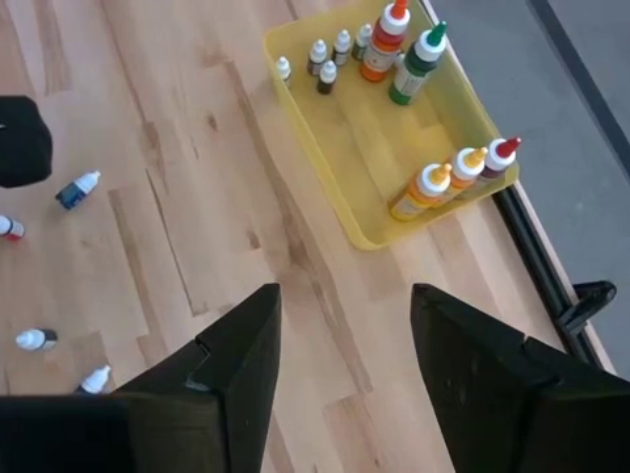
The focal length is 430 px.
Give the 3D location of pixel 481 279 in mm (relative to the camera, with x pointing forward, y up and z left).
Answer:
(474, -47, -184)

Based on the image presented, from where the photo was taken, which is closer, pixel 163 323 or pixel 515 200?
pixel 163 323

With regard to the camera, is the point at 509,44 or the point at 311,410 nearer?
the point at 311,410

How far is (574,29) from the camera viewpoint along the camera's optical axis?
1694mm

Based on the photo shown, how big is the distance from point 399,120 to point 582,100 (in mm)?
1484

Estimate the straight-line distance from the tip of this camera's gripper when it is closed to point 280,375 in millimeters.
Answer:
340

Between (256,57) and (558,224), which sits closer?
(256,57)

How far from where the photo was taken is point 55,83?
0.465 meters

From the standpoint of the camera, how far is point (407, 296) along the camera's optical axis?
459mm

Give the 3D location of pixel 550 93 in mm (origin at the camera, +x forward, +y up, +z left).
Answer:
(1600, 537, -889)

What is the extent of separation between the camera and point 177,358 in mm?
68

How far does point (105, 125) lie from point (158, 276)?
0.178 m

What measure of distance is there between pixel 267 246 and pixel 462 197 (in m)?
0.214

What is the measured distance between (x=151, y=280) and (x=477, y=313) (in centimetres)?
39.5

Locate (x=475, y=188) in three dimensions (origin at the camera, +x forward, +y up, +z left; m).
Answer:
(0.443, 0.050, -0.167)

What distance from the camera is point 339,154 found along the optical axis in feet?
1.602

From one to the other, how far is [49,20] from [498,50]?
158.6 centimetres

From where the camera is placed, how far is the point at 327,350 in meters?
0.436

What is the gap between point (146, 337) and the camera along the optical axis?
417mm

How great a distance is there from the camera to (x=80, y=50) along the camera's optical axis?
0.478 m

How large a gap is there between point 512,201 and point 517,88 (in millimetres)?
1326

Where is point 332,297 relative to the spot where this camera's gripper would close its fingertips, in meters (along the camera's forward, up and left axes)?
(0.340, -0.046, -0.008)

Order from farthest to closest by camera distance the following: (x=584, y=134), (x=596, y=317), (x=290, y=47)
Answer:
(x=584, y=134), (x=596, y=317), (x=290, y=47)

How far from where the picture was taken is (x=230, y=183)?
1.523 ft

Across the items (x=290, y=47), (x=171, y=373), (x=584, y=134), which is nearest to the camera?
(x=171, y=373)

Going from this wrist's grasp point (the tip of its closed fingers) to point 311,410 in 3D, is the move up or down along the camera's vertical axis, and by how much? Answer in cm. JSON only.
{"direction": "down", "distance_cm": 15.3}

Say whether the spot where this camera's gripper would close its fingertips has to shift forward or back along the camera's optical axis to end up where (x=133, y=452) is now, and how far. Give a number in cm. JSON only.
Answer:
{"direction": "back", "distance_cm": 7.3}
